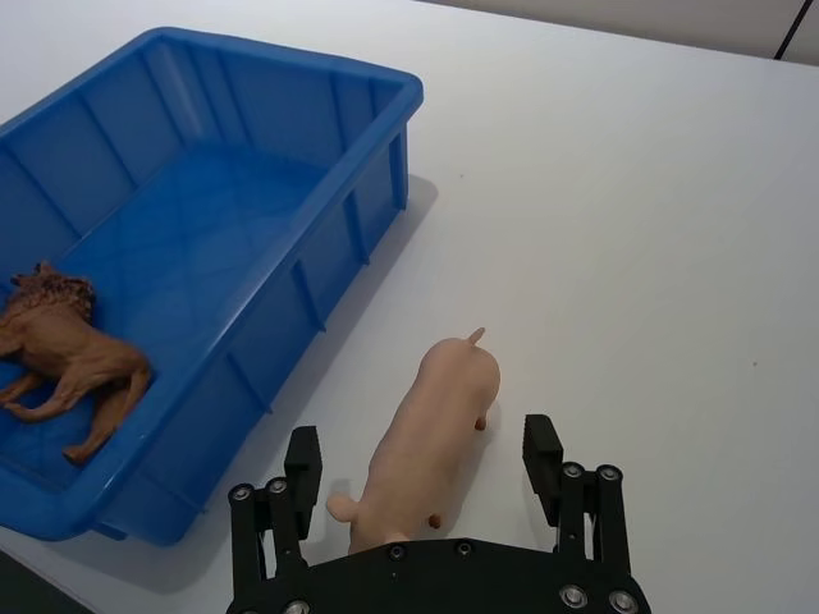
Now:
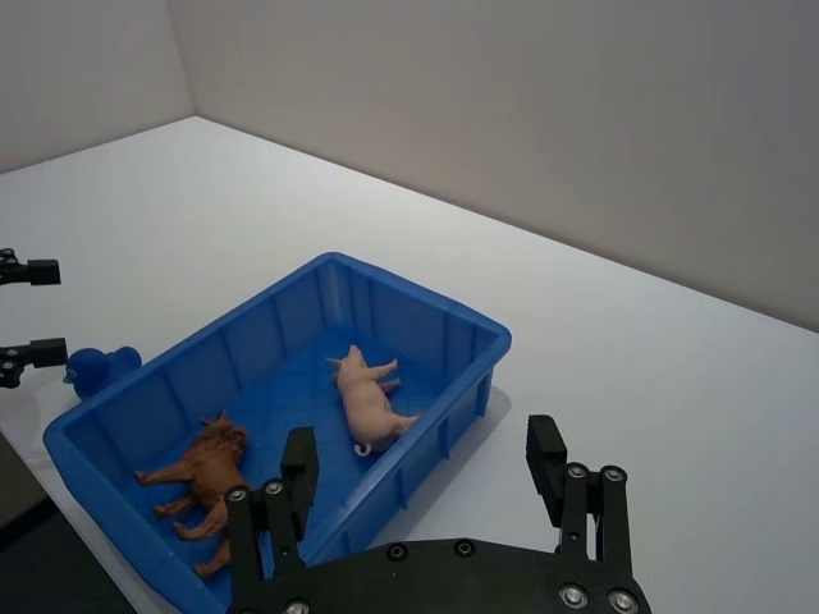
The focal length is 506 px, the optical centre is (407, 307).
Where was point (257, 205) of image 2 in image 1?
[66, 21]
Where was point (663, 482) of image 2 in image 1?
[629, 240]
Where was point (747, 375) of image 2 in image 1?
[704, 112]
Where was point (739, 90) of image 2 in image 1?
out of view
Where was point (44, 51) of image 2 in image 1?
out of view
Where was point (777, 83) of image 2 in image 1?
out of view
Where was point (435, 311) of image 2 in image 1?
[315, 75]
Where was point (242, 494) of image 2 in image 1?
on the gripper
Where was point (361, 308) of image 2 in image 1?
[222, 106]
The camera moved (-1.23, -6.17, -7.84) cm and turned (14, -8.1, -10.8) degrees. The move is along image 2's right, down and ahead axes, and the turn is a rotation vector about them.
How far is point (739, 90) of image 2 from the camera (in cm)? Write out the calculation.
Same point in image 1: out of view, so can't triangulate
Depth ≈ 39.4 cm
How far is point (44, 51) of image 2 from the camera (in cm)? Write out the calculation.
Same point in image 1: out of view, so can't triangulate
Depth ≈ 71.0 cm
